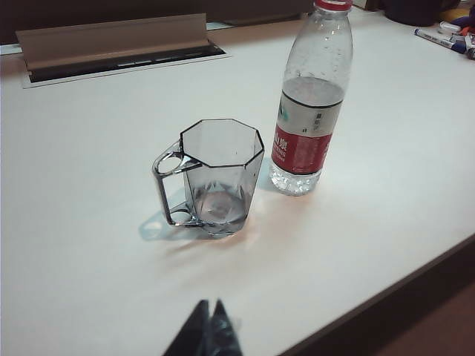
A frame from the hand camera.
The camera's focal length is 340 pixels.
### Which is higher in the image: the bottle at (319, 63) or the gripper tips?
In the image, the bottle at (319, 63) appears higher than the gripper tips.

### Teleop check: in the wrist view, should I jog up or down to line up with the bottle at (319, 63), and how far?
Approximately 22 mm up.

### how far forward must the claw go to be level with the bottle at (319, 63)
259 mm more.

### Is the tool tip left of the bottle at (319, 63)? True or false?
true

